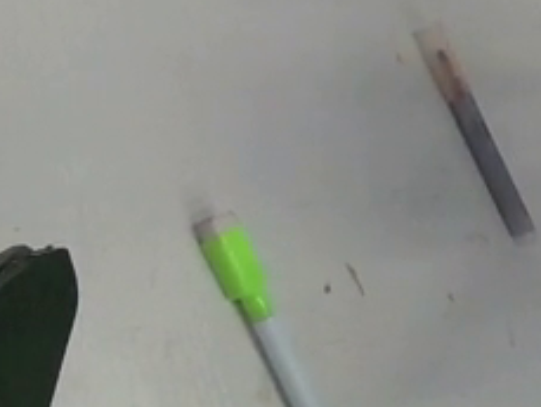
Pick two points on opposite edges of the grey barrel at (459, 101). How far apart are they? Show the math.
True size ≈ 11.4 cm
Edge pixels: (425, 29), (524, 236)
Size in the image = √((524 - 425)² + (236 - 29)²) = 229 px
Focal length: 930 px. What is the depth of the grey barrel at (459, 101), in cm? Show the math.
Distance from the camera = focal length · true size / size in the image = 930 · 11.4 / 229 = 46.3 cm
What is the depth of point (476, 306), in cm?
42.8
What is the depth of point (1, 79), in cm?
31.0
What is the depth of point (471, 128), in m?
0.46
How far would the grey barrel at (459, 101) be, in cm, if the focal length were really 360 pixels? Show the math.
Distance from the camera = focal length · true size / size in the image = 360 · 11.4 / 229 = 17.9 cm
